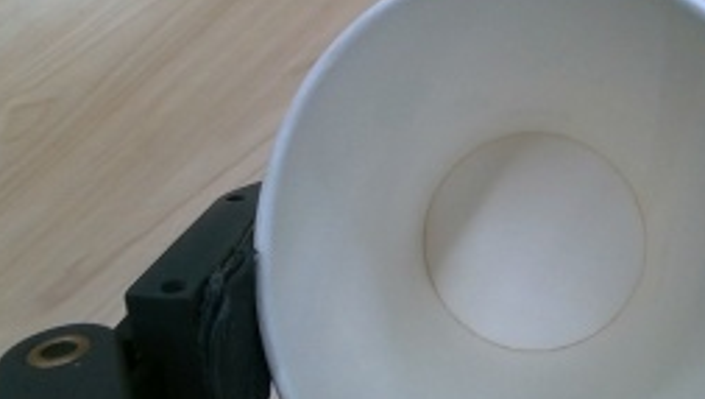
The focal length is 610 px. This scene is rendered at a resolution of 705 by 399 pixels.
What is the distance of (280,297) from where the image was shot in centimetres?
8.3

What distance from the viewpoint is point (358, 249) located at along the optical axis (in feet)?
0.332

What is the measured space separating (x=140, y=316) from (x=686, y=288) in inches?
3.19

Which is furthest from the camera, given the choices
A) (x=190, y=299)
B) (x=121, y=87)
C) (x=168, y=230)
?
(x=121, y=87)

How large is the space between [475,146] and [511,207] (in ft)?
0.052

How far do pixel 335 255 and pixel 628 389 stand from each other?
5.1 cm

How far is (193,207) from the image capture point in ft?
0.723

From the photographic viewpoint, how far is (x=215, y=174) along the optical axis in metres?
0.225

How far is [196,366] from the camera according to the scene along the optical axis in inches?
2.81

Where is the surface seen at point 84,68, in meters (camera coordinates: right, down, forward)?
(-0.098, -0.048, 0.241)

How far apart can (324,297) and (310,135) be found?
24mm

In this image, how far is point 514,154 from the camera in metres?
0.128

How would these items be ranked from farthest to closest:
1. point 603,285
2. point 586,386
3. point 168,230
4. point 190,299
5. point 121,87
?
point 121,87 > point 168,230 > point 603,285 > point 586,386 > point 190,299

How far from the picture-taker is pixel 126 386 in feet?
0.215

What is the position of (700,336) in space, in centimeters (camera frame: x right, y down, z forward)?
(5.3, 2.1, 8.5)

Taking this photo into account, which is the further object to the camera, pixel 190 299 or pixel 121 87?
pixel 121 87

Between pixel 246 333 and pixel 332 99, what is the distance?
0.033 meters

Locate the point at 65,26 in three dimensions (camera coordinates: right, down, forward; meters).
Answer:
(-0.107, -0.065, 0.248)

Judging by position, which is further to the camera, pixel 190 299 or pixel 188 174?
pixel 188 174

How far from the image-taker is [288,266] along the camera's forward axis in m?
0.085

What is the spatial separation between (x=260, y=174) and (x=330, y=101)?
0.143 m

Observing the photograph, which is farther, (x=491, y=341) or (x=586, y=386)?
(x=491, y=341)

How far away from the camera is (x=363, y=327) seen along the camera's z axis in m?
0.097
